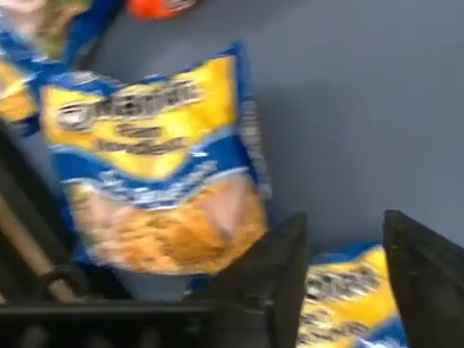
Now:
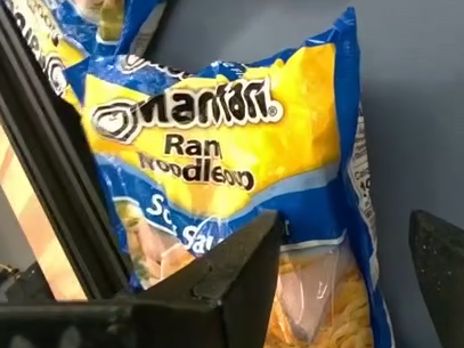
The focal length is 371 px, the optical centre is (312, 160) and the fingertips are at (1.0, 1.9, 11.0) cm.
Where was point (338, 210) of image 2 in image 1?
[241, 150]
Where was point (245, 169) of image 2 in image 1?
[179, 135]
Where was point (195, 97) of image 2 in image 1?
[139, 97]
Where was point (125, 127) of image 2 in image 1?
[83, 120]
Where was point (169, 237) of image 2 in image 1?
[118, 203]
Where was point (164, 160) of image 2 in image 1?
[118, 141]
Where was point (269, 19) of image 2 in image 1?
[182, 48]
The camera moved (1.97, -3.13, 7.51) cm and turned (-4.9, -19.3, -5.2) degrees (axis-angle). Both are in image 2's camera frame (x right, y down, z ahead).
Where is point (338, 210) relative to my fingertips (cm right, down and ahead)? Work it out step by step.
In image 1: (241, 150)
Lens distortion: small
Corrected for the turn = (241, 150) rotated by (4.9, 19.3, 5.2) degrees = (370, 117)
Disparity in y = 117 − 210 = -93 px
Pixels from centre = 117 − 160 = -43 px
Depth = (focal length × move down − pixels from centre × move ahead) / disparity = (371 × (-3.13) − (-43) × 7.51) / (-93) = (-1161.23 − (-322.93)) / (-93) = -838.3 / (-93) = 9.0 cm
Right of the camera = (x − centre x) × depth / focal length = (338 − 312) × 9.0 / 371 = 0.6 cm
Down from the camera = (y − centre y) × depth / focal length = (210 − 160) × 9.0 / 371 = 1.2 cm
From the fingertips = (right, down, depth) − fingertips = (0.6, 1.2, 9.0) − (1.0, 1.9, 11.0) = (-0.4, -0.7, -2.0) cm
Between the fingers? maybe
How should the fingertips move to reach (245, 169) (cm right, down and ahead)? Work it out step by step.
In image 1: (179, 135)
Lens distortion: small
Corrected for the turn = (179, 135) rotated by (4.9, 19.3, 5.2) degrees = (313, 99)
Disparity in y = 99 − 169 = -70 px
Pixels from centre = 99 − 160 = -61 px
Depth = (focal length × move down − pixels from centre × move ahead) / disparity = (371 × (-3.13) − (-61) × 7.51) / (-70) = (-1161.23 − (-458.11)) / (-70) = -703.12 / (-70) = 10.0 cm
Right of the camera = (x − centre x) × depth / focal length = (245 − 312) × 10.0 / 371 = -1.8 cm
Down from the camera = (y − centre y) × depth / focal length = (169 − 160) × 10.0 / 371 = 0.2 cm
From the fingertips = (right, down, depth) − fingertips = (-1.8, 0.2, 10.0) − (1.0, 1.9, 11.0) = (-2.8, -1.7, -1.0) cm
Between the fingers? no
